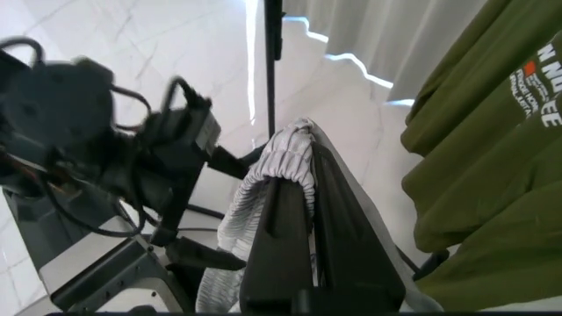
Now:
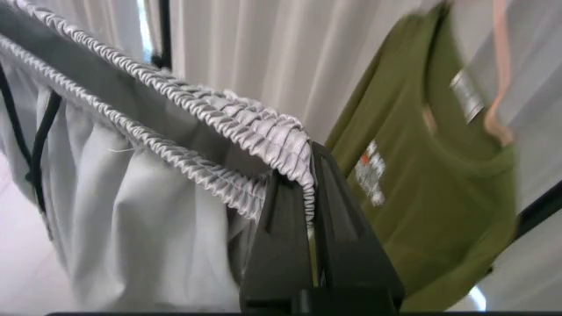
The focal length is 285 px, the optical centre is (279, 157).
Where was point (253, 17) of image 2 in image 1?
out of view
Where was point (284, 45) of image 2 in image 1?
out of view
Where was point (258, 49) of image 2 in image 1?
out of view
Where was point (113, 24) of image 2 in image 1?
out of view
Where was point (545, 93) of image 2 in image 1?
out of view
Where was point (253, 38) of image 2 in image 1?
out of view
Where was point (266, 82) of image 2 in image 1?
out of view
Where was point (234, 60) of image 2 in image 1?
out of view
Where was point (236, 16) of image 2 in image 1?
out of view
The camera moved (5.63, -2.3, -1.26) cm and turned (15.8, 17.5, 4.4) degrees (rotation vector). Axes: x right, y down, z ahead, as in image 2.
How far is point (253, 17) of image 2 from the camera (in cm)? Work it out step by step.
Match in image 1: out of view, so can't triangulate
Estimated depth ≈ 119.0 cm
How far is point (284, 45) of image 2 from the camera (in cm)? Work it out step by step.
Match in image 1: out of view, so can't triangulate
Estimated depth ≈ 117.6 cm
